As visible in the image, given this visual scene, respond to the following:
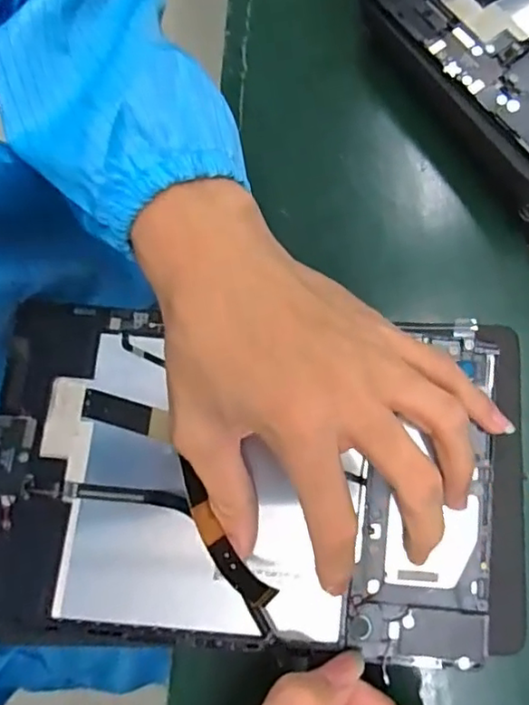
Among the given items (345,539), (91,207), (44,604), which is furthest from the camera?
(44,604)

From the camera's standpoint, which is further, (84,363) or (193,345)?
(84,363)

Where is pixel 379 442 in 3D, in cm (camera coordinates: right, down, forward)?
(4.7, 3.5, 23.2)

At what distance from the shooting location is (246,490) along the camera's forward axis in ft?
0.881

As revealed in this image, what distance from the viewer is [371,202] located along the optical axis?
326 millimetres

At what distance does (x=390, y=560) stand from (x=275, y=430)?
96 mm

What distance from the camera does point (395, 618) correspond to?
268mm

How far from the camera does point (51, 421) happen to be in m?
0.309

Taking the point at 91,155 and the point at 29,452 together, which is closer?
the point at 91,155

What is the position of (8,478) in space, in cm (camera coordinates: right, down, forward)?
(-11.5, 5.7, 30.8)

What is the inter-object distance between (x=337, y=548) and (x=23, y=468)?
15.8 cm

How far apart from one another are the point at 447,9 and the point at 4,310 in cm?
27.0

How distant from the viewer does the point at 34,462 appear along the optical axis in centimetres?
30.7

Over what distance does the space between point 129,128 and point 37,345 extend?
0.402ft

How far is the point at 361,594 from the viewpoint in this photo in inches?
10.79

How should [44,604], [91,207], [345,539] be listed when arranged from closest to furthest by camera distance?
1. [345,539]
2. [91,207]
3. [44,604]

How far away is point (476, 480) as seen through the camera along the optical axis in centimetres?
27.1

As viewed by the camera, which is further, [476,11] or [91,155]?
[476,11]

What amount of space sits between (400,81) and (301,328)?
18.6 centimetres

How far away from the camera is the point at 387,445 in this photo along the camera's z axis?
23.2 cm

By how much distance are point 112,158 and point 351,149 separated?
0.151 metres

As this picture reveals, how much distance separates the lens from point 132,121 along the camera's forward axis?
0.257m

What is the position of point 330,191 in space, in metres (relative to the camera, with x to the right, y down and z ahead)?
(0.040, -0.096, 0.337)
